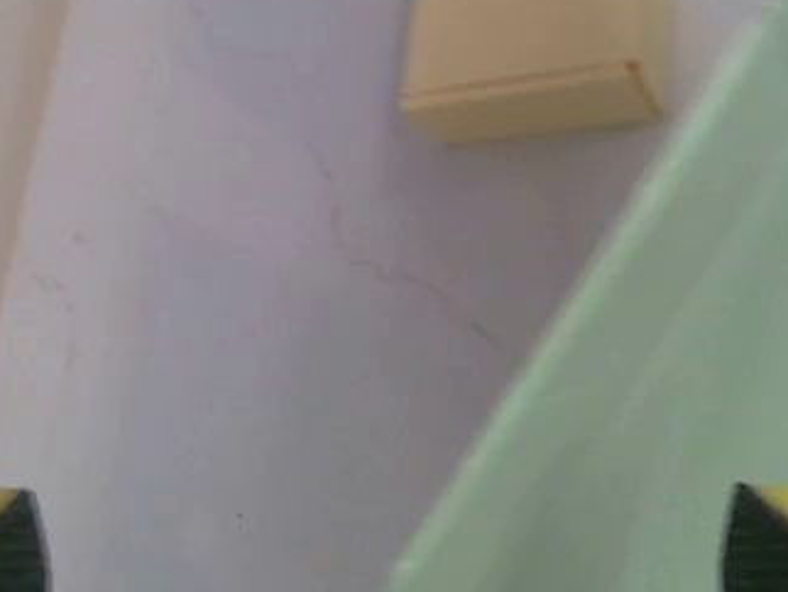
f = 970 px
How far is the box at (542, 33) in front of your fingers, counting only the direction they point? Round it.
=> 12 inches.
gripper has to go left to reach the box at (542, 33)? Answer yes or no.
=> No.
